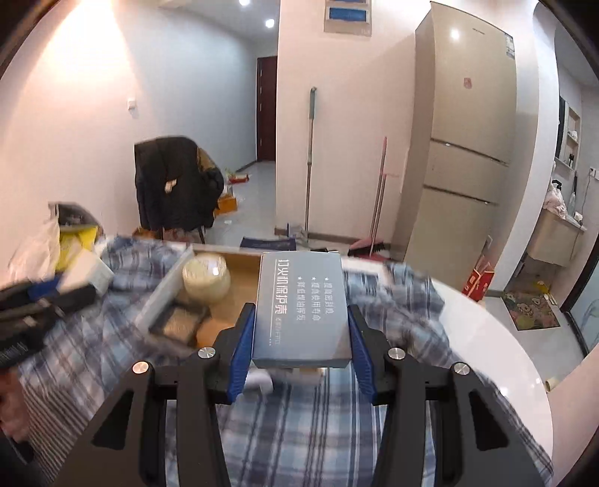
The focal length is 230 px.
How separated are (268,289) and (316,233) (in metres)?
1.749

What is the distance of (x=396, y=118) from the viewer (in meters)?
1.251

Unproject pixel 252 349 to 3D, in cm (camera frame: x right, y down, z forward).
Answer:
(-2.1, 4.6, 9.8)

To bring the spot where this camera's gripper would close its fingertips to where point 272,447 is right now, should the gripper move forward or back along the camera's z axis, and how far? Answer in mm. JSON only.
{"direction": "forward", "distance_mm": 36}

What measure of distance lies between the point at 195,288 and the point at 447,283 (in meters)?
1.501

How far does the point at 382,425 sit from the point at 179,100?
283.3cm

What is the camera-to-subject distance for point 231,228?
2.030 meters

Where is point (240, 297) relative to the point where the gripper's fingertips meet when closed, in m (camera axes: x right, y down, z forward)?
(-0.088, 0.035, 0.209)

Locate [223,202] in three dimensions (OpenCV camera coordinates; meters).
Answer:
(-0.752, -0.477, 2.205)

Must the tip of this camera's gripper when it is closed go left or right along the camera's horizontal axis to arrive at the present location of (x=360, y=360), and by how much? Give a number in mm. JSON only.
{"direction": "right", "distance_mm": 24}

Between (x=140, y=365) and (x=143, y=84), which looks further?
(x=143, y=84)

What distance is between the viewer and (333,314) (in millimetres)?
106

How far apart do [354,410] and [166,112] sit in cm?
261.5

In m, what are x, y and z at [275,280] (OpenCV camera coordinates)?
(-0.012, 0.016, 0.119)

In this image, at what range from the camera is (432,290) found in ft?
1.022

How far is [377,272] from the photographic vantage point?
40.7 centimetres

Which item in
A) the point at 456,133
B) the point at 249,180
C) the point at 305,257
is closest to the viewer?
the point at 305,257

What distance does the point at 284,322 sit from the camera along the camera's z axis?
0.103 m

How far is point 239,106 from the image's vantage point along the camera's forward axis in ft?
10.347

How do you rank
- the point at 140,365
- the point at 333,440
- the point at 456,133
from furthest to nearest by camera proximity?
1. the point at 456,133
2. the point at 333,440
3. the point at 140,365

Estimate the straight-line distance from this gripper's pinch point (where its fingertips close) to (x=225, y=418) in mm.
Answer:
173

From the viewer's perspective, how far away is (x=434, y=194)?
102.8 centimetres

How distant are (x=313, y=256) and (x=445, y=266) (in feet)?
4.657

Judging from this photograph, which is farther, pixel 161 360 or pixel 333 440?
pixel 161 360

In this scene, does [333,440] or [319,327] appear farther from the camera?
[333,440]

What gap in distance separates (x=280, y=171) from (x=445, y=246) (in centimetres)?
124.5

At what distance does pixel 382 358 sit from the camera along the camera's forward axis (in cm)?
7.4
